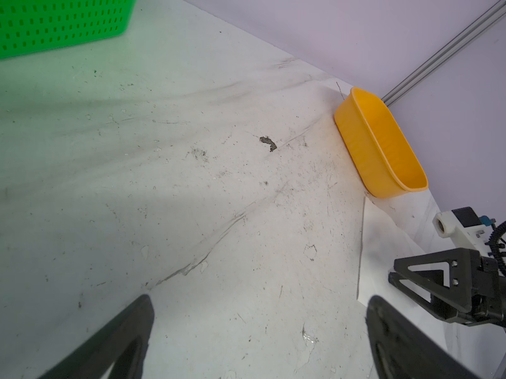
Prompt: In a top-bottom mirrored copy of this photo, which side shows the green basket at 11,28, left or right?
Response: Left.

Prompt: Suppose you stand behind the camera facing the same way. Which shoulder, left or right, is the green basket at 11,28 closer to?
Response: Left.

